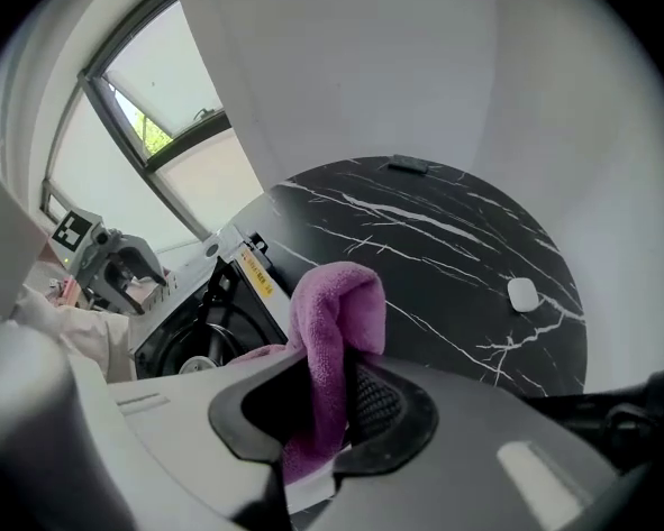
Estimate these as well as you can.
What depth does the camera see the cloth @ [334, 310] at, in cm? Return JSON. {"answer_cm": 9.1}
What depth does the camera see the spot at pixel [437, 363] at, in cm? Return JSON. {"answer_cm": 16.9}
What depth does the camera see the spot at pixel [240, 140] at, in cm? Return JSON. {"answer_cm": 52.0}
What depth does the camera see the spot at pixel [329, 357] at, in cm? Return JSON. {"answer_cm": 8.2}
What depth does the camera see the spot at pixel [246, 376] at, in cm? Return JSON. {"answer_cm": 6.1}
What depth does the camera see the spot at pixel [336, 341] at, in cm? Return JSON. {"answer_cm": 8.6}
